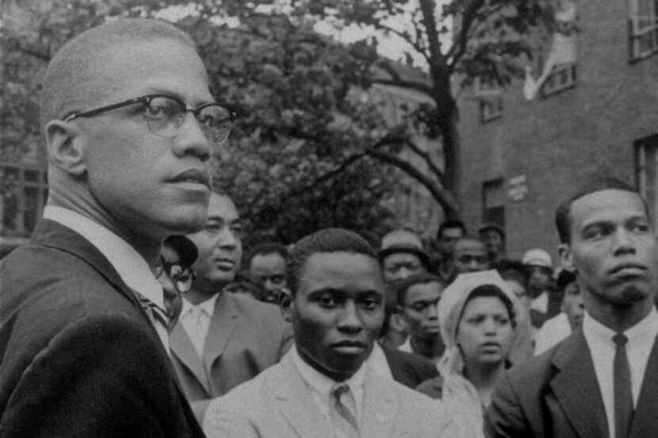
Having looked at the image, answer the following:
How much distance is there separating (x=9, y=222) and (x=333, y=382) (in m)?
23.8

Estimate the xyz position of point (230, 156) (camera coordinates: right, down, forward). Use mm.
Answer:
(-1504, -954, 16781)

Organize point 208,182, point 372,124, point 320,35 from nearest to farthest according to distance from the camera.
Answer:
point 208,182, point 320,35, point 372,124

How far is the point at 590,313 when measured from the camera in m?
3.84

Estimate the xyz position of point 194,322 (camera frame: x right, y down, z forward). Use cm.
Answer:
(-68, 53, 561)

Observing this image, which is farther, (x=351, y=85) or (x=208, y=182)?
(x=351, y=85)

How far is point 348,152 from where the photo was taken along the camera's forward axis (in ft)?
45.6

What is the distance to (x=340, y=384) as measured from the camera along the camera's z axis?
3932mm

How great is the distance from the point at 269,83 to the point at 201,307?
236 inches

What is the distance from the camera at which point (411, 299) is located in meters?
7.07

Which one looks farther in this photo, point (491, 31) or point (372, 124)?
point (372, 124)

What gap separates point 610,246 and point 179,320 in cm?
245

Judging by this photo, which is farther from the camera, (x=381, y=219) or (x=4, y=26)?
(x=381, y=219)

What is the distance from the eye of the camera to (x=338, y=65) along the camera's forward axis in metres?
11.3

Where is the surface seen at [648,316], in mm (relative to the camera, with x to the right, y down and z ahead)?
(1101, 337, 3801)

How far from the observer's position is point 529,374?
376cm

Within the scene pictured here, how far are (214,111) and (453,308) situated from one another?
3.67 metres

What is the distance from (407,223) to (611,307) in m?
17.6

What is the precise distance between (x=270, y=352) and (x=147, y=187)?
3402 mm

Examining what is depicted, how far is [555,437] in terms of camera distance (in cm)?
359

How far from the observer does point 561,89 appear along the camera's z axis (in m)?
17.5

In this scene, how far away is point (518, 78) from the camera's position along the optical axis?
488 inches

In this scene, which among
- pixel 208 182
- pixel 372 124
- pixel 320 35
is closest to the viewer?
pixel 208 182
